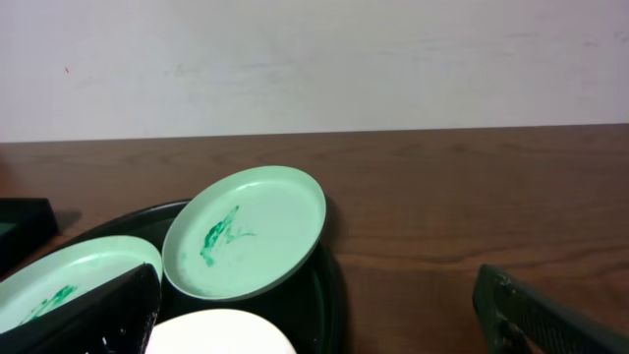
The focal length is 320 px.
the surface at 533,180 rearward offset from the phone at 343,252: phone not visible
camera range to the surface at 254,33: 56.0 centimetres
